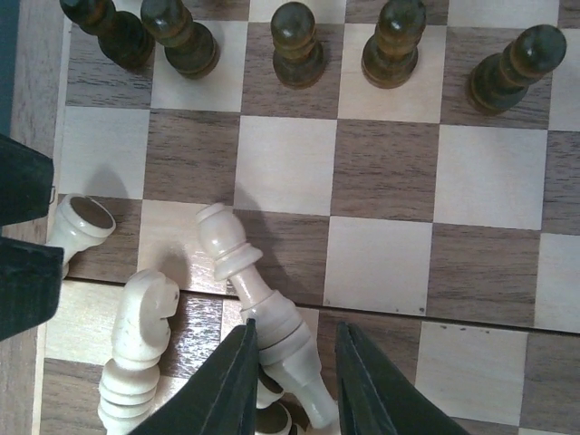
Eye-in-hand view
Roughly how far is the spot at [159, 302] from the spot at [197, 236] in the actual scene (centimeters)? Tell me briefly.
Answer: Going straight from the spot at [159, 302] to the spot at [197, 236] covers 2.3 centimeters.
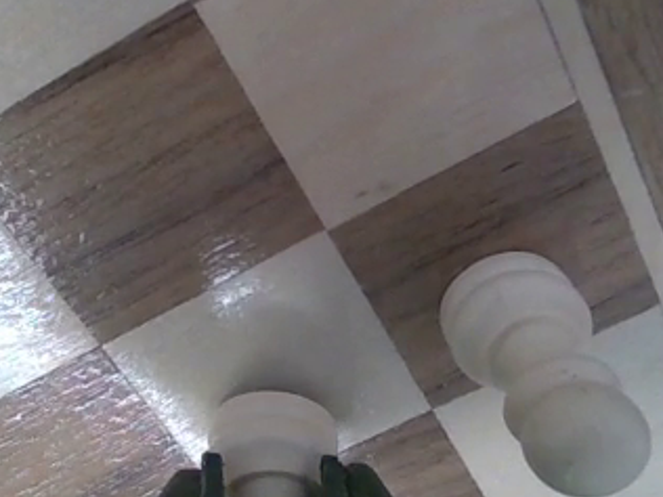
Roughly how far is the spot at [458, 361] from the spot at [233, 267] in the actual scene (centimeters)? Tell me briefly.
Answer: Going straight from the spot at [458, 361] to the spot at [233, 267] covers 2.9 centimeters.
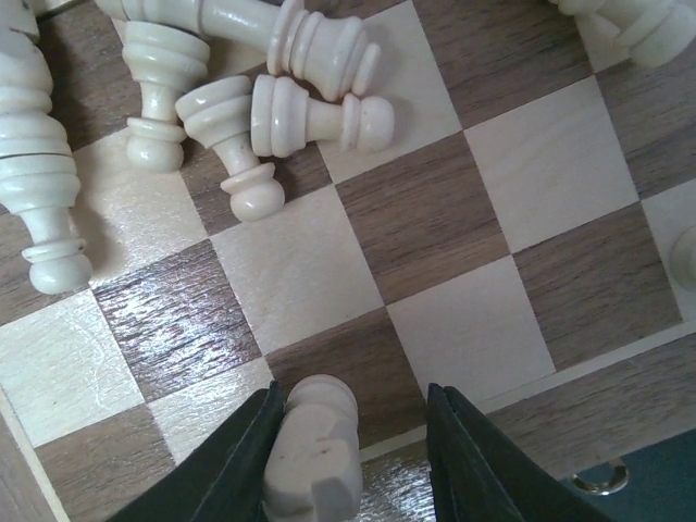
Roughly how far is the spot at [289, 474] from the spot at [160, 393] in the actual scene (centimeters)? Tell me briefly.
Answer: Going straight from the spot at [289, 474] to the spot at [160, 393] covers 4.7 centimeters.
